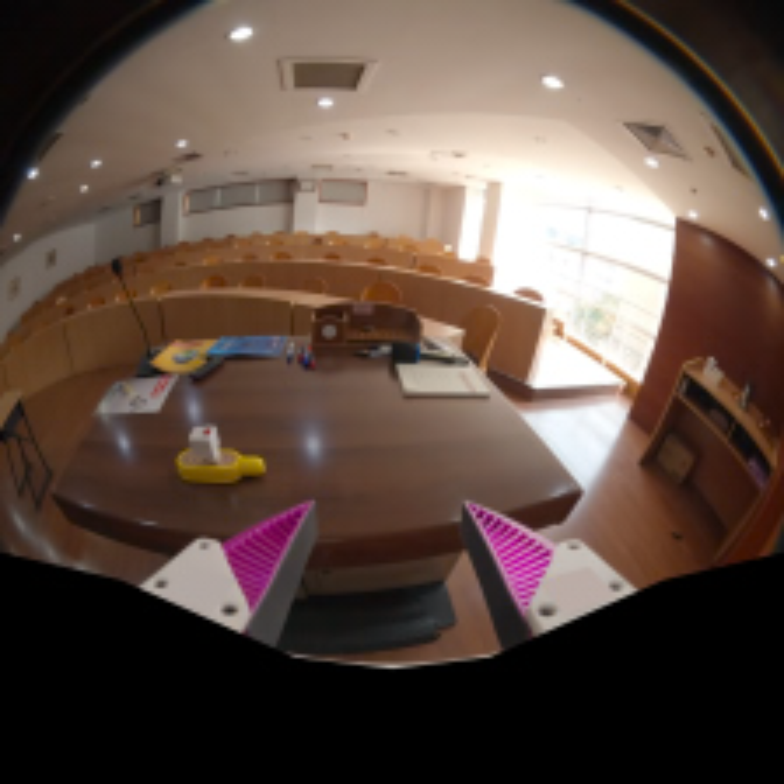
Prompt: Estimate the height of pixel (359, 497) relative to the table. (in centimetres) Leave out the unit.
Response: 0.0

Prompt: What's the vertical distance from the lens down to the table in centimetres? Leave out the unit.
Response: 41.9

